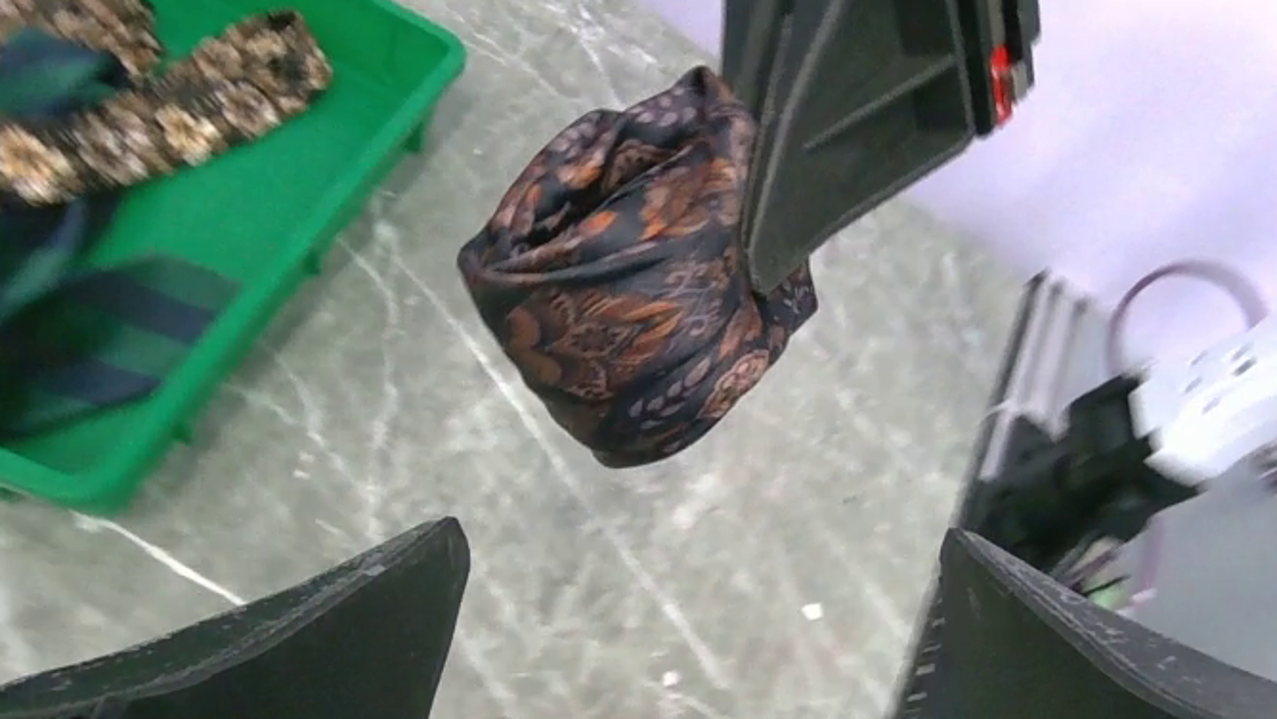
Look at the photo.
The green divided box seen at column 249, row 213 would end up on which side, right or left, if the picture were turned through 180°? right
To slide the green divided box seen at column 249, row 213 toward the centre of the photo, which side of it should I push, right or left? left
